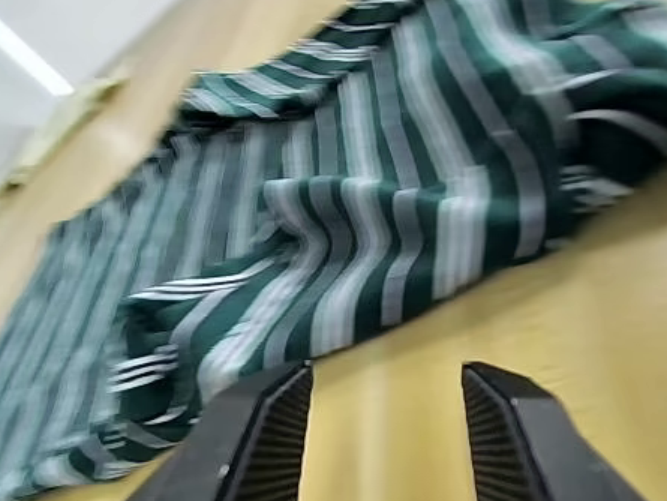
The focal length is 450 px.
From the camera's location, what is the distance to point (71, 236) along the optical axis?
1.412ft

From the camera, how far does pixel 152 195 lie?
0.367 metres

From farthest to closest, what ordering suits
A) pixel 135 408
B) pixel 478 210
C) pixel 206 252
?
pixel 206 252 > pixel 135 408 > pixel 478 210

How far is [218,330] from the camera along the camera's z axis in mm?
184

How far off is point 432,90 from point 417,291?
3.96 inches

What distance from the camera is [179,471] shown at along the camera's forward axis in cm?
6.1

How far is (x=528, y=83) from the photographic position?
0.152 metres

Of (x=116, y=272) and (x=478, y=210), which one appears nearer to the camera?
(x=478, y=210)

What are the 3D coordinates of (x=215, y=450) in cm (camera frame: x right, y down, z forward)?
(-1.7, 2.9, 6.3)

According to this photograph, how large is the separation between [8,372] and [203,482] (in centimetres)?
35.4

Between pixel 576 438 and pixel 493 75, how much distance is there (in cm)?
14.7

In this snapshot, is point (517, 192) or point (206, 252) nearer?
point (517, 192)

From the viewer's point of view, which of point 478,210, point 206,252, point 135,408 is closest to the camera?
point 478,210

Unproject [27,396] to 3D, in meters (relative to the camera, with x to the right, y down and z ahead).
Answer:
(-0.188, 0.092, 0.292)

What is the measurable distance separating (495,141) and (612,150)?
4.1cm

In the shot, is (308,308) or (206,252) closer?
(308,308)

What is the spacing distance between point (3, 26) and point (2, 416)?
3.176ft

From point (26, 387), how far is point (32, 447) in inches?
2.67

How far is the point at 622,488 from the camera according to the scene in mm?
52

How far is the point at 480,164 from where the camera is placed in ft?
0.520

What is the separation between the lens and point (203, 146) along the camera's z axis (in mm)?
361

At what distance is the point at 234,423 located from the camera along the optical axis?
0.068 meters

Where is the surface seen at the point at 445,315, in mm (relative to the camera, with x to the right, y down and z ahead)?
(36, 21, 141)
